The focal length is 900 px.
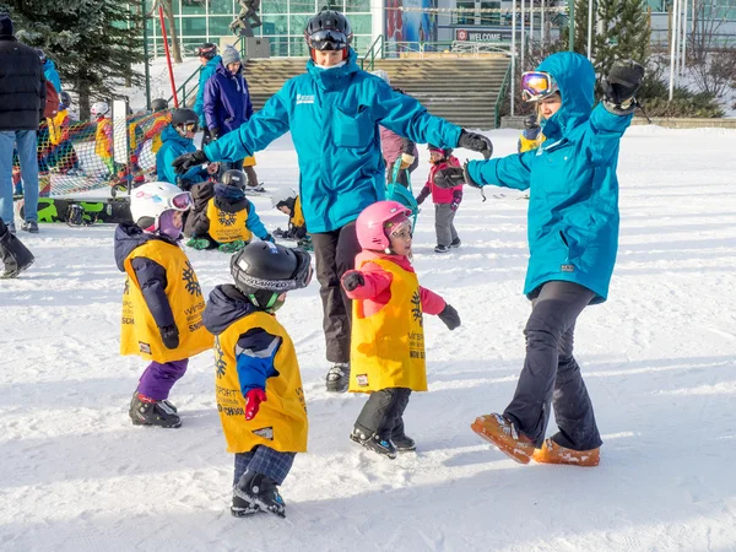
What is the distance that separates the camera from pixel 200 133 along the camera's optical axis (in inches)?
960

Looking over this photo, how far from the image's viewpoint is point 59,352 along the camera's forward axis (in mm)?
5445

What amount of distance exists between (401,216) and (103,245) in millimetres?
5548

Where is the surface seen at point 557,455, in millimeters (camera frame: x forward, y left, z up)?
(3818, -804, -762)

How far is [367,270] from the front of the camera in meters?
3.91

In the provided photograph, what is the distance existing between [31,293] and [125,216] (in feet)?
10.5

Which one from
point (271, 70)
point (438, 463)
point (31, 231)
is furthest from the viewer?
point (271, 70)

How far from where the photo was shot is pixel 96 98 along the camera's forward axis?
2542cm

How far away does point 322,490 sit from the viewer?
357 centimetres

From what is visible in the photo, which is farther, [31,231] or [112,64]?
[112,64]

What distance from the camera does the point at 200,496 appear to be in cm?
349

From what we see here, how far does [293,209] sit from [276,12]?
31.7m

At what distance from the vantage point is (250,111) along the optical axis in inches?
472

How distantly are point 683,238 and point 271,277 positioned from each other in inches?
277

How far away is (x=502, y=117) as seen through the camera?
91.6 feet

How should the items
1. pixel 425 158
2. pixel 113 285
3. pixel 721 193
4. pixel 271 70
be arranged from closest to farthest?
1. pixel 113 285
2. pixel 721 193
3. pixel 425 158
4. pixel 271 70

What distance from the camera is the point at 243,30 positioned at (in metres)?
30.9

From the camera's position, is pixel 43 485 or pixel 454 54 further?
pixel 454 54

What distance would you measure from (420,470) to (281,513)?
72 centimetres

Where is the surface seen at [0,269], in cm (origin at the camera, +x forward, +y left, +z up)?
(769, 314, 6)

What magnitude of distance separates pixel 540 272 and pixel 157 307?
5.58 feet

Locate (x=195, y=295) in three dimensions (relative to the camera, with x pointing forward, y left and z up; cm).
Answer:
(428, 82, -9)

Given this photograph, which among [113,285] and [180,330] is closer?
[180,330]
